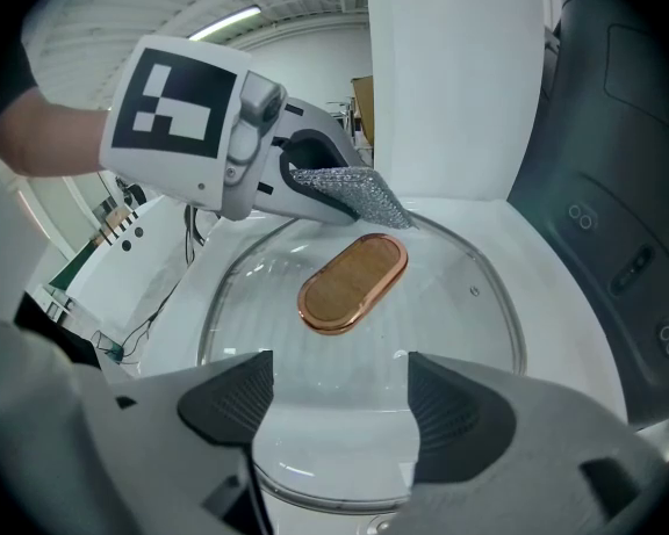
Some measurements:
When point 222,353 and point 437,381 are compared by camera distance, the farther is point 222,353.
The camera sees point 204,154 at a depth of 85 millimeters.
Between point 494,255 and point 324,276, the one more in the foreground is point 324,276.
